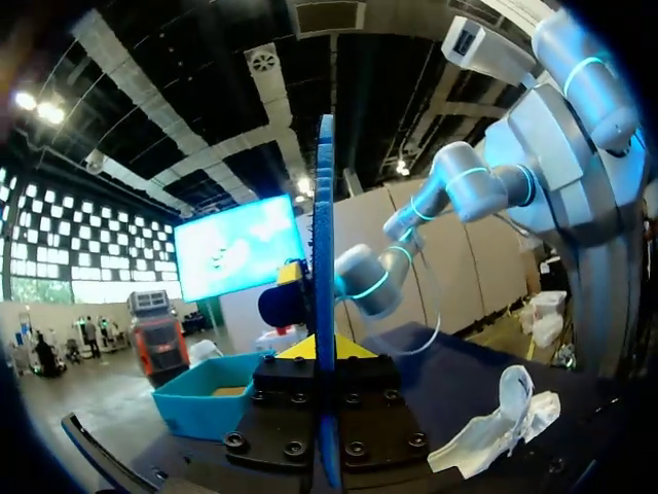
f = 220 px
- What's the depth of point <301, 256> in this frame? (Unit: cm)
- Somewhere near 160.1 centimeters.
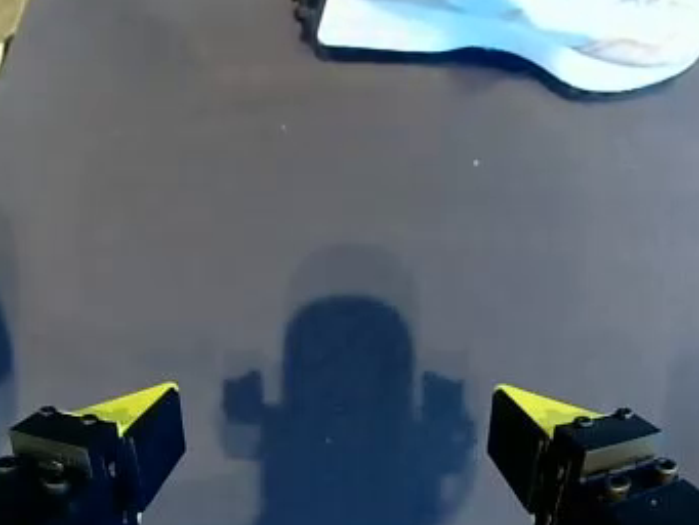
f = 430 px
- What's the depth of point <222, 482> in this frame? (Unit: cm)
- Somewhere near 21.6 centimeters.
